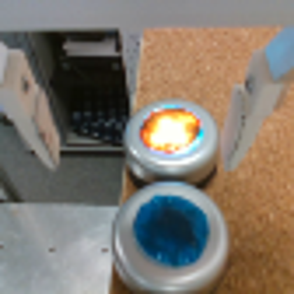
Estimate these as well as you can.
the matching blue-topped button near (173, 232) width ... 1.6 inches.
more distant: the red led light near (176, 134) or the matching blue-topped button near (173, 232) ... The red led light.
